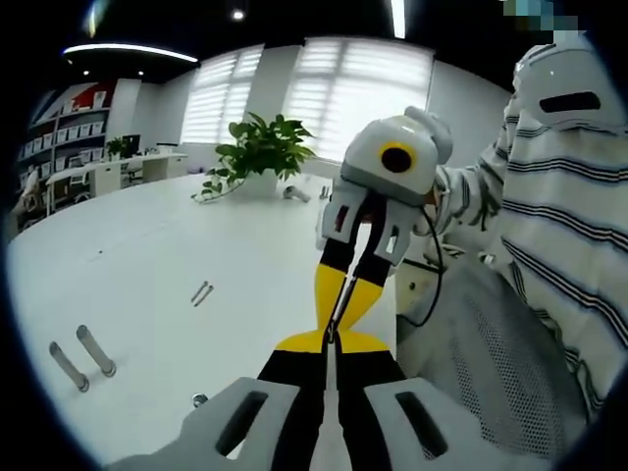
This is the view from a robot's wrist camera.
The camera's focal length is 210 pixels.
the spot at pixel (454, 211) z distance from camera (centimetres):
25.9
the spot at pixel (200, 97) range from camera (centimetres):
260.4
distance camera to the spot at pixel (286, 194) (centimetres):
89.7
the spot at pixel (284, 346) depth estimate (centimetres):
8.6
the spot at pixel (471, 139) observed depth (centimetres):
170.6
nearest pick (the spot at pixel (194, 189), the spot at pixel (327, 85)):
spot at pixel (194, 189)
